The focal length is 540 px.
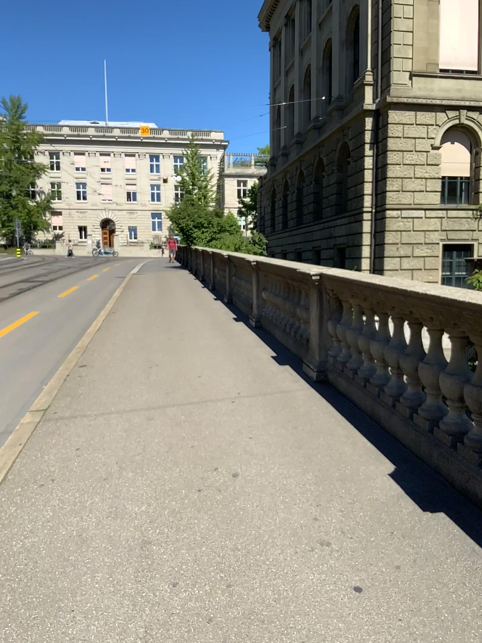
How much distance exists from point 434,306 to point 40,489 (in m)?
2.48

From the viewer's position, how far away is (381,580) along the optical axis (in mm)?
2203

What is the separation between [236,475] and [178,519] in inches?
22.5

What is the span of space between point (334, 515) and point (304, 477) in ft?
1.46

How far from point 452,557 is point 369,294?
202cm

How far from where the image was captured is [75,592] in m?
2.20

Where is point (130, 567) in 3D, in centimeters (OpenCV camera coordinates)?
(-49, 108, 235)

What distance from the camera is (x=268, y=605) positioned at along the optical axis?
6.84 ft

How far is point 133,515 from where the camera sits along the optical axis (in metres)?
2.80

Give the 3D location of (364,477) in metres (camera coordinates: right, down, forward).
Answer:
(0.70, 0.91, 3.10)

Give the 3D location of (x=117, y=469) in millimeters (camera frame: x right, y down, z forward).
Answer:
(-770, 932, 3355)

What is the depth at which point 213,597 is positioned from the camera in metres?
2.14

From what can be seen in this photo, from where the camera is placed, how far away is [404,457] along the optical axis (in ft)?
11.0

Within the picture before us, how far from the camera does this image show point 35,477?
3271 millimetres

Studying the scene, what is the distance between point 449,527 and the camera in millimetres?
2557

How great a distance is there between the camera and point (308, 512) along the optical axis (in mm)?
2744
